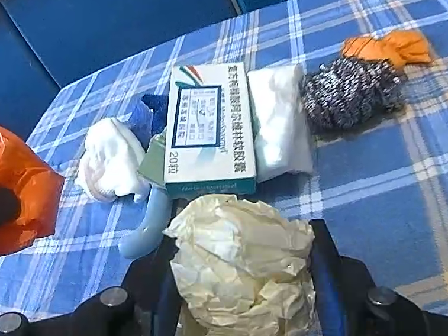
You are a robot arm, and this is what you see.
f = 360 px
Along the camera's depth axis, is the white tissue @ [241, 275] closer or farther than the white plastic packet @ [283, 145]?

closer

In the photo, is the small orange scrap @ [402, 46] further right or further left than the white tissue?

right

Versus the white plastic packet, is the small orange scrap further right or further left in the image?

right

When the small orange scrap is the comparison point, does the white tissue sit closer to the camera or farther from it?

closer

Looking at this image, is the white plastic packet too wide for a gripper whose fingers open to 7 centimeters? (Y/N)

N

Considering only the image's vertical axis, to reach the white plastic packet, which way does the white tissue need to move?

up

